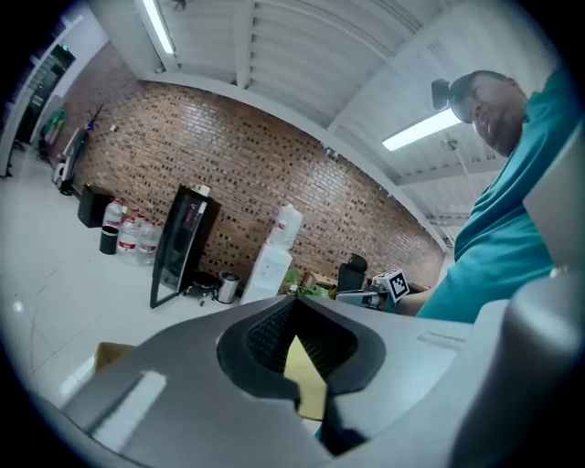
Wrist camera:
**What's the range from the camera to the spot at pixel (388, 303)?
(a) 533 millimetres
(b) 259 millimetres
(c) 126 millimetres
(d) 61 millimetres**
b

